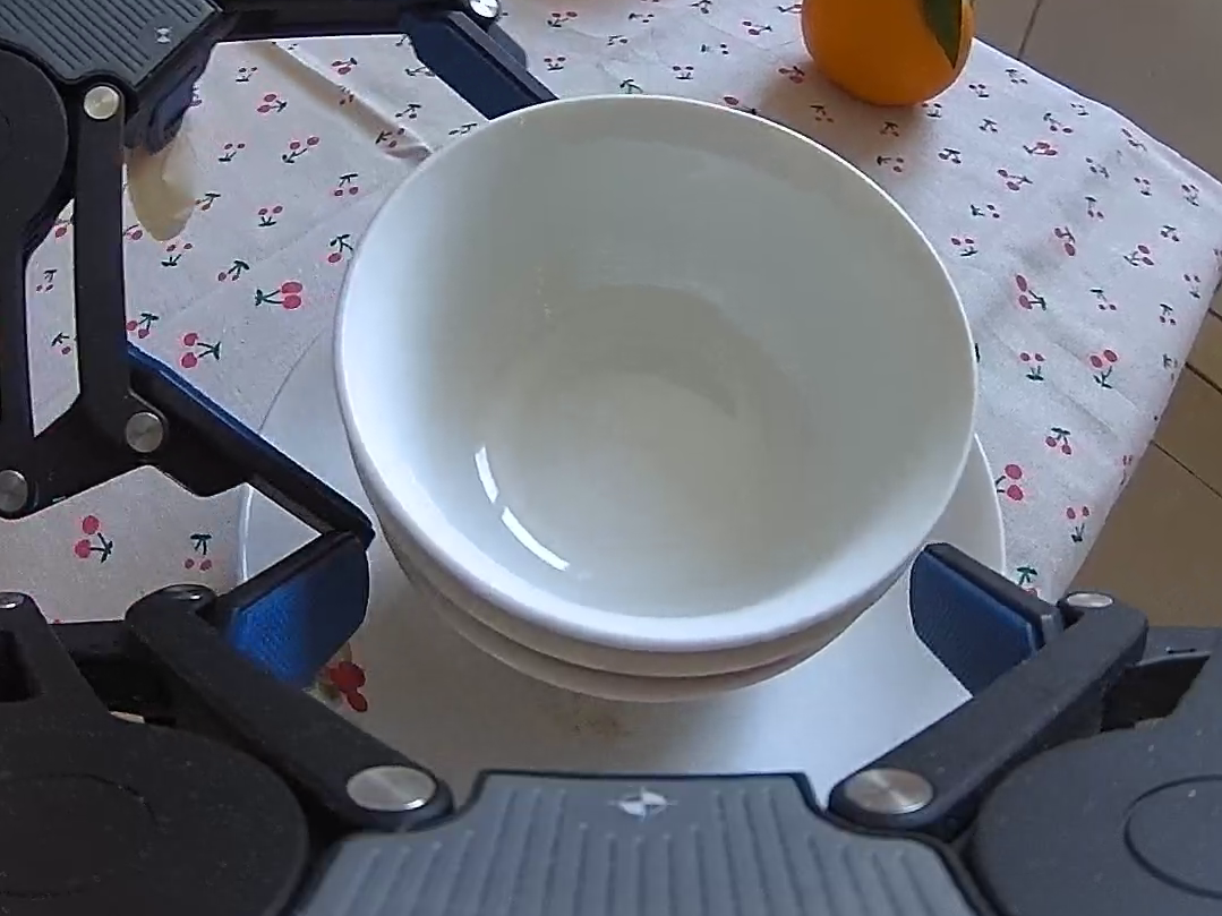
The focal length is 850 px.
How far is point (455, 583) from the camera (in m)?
0.10
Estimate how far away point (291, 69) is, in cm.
37.0
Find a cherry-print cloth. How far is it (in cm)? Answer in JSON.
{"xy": [1082, 245], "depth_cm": 33.1}
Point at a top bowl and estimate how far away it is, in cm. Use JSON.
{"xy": [655, 367], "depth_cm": 16.1}
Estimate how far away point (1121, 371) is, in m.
0.29
